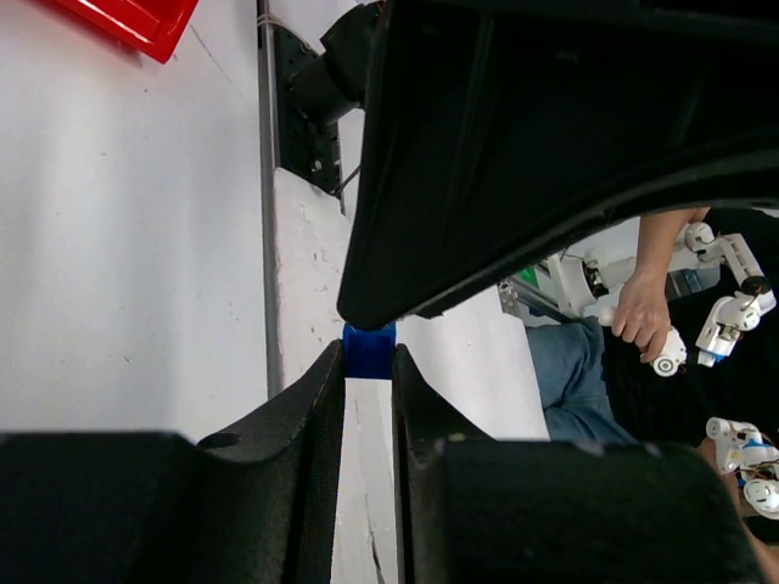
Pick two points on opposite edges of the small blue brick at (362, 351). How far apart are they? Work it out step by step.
Real size ≈ 1.4 cm
Opposite edges: (345, 351), (393, 351)
Size in the image = 393 - 345 = 48 px
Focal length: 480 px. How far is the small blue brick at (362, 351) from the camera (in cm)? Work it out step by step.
Distance = focal length × real size / size in the image = 480 × 1.4 / 48 = 14.0 cm
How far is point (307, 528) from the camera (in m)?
0.074
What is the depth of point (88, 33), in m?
0.341
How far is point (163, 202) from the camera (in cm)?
34.9
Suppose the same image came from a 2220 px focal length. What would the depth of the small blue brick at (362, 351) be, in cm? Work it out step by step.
Distance = focal length × real size / size in the image = 2220 × 1.4 / 48 = 64.8 cm
